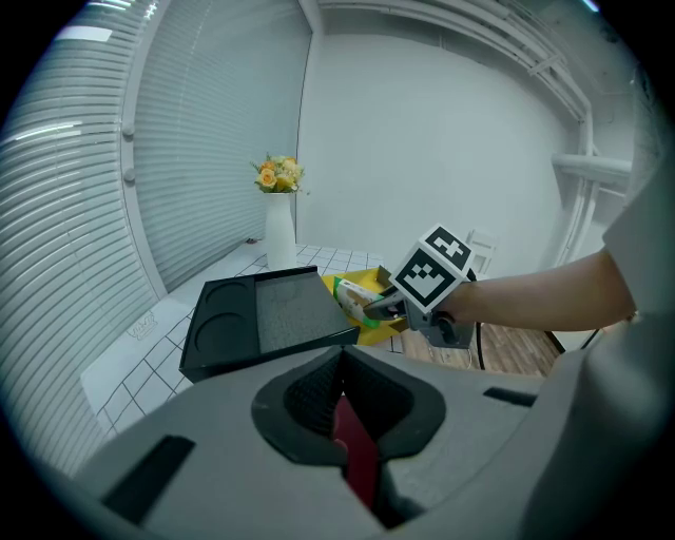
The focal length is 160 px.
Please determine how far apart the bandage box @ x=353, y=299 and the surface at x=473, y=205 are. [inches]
68.4 in
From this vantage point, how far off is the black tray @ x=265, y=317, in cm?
24.5 cm
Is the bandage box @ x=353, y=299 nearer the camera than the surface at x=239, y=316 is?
No
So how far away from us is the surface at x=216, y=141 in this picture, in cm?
39.8 cm
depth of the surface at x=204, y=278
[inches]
16.5 in
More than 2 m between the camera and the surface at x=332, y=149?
No
